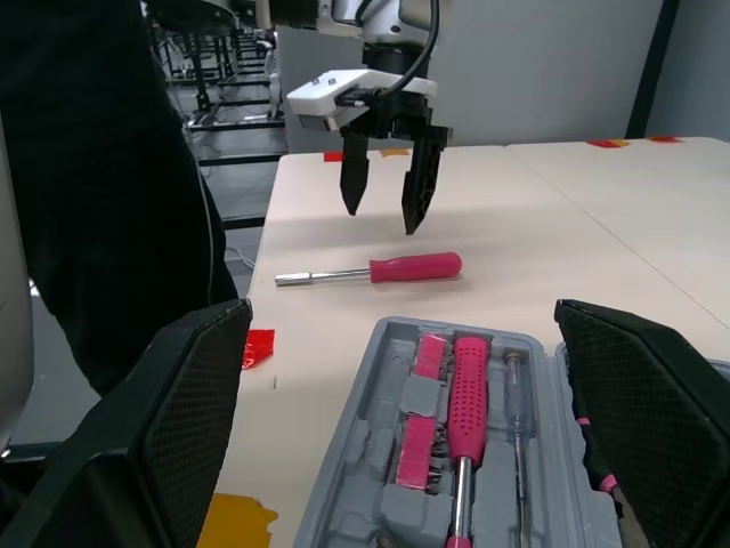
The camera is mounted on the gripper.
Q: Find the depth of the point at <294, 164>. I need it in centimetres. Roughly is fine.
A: 73 cm
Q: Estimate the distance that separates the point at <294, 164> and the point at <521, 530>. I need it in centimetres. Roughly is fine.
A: 63 cm
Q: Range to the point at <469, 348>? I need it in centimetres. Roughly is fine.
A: 31 cm
